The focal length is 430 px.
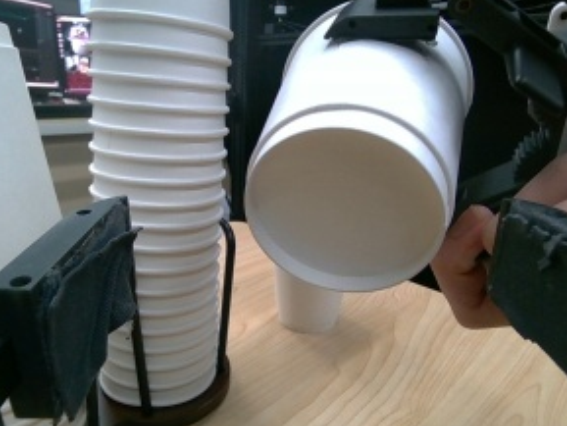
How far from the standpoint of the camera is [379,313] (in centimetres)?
45.1

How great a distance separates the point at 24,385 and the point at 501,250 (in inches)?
3.71

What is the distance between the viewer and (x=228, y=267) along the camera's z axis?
0.31 meters

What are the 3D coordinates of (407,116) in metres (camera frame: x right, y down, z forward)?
(0.033, -0.026, 0.114)

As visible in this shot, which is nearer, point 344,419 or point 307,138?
point 307,138

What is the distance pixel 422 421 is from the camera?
307 mm

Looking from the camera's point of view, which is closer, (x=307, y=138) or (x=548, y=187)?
(x=307, y=138)

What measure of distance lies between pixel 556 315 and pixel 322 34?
0.419 feet

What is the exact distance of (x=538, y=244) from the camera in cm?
8.1

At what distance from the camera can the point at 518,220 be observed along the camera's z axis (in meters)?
0.09

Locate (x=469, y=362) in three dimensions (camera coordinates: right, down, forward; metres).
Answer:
(0.163, 0.130, 0.377)

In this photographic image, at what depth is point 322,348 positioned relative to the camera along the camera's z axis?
15.12 inches

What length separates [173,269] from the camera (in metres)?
0.26

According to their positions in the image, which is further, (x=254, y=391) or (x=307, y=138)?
(x=254, y=391)

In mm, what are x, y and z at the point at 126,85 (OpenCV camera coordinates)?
(-86, -70, 229)

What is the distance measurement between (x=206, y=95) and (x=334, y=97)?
0.482ft

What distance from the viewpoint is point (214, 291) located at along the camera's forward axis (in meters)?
0.30

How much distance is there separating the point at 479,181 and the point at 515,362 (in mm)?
263

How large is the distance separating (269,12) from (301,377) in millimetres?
1410

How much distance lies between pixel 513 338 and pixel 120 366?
0.36 m

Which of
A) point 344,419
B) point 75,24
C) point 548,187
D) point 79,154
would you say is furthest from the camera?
point 75,24

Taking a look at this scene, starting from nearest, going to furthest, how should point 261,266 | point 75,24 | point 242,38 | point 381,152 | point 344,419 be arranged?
point 381,152
point 344,419
point 261,266
point 242,38
point 75,24

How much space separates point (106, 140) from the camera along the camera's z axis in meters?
0.24
